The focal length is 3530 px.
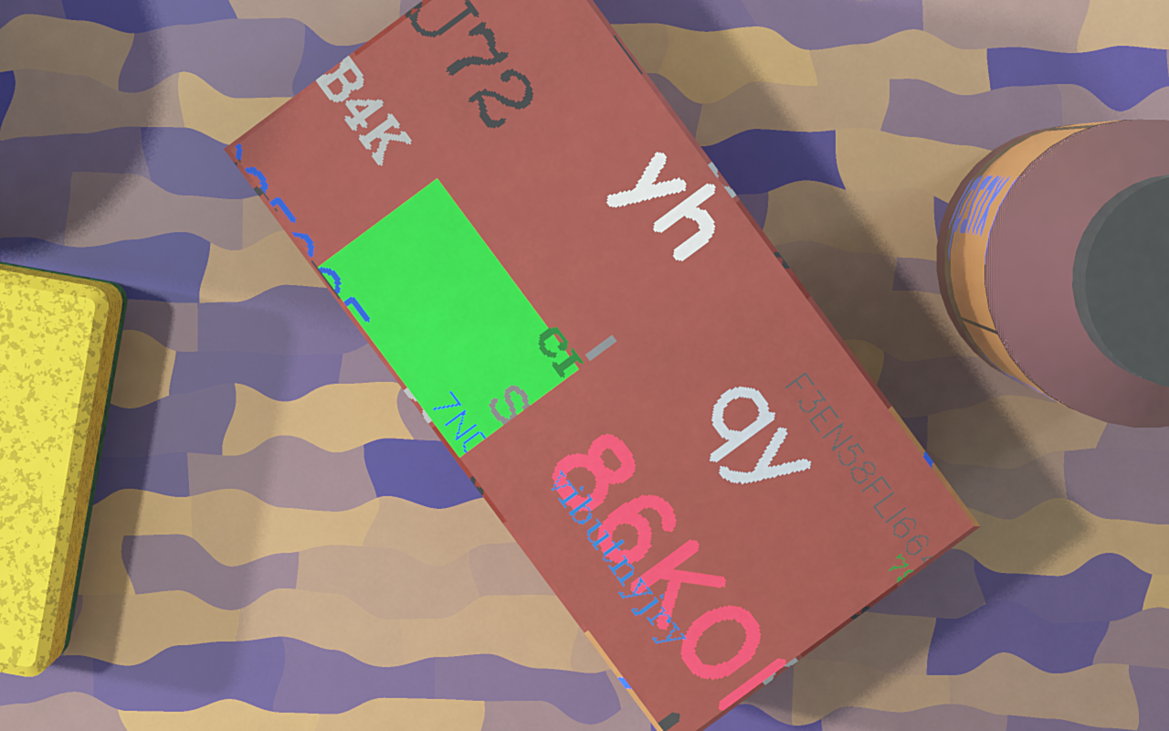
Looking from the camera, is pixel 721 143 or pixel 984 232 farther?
pixel 721 143

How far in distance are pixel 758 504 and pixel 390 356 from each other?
61 millimetres

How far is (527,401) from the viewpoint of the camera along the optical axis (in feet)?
1.782

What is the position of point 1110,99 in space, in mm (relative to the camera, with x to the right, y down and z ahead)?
(91, -46, 615)

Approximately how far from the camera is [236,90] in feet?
2.017

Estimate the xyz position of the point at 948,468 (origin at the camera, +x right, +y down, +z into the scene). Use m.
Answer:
(0.064, 0.018, 0.619)

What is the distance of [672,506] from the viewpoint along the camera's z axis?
54.4 cm

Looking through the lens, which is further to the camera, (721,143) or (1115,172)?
(721,143)

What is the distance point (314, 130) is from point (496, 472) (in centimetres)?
5.9

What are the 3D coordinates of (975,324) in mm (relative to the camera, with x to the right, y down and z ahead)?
(63, -7, 572)

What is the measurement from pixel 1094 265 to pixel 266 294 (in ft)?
0.585

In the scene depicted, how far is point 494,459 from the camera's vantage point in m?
0.544

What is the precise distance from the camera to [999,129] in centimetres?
61.5

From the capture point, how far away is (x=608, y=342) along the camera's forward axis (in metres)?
0.543

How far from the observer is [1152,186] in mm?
491

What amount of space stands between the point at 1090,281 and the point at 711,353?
0.239 ft

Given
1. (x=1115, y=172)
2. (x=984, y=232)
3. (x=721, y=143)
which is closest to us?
(x=1115, y=172)

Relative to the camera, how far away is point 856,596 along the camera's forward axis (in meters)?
0.545

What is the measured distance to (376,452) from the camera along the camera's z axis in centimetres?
61.8

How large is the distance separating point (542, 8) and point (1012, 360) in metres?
0.090

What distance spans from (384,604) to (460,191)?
4.15 inches

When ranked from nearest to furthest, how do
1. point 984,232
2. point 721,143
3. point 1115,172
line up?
point 1115,172
point 984,232
point 721,143
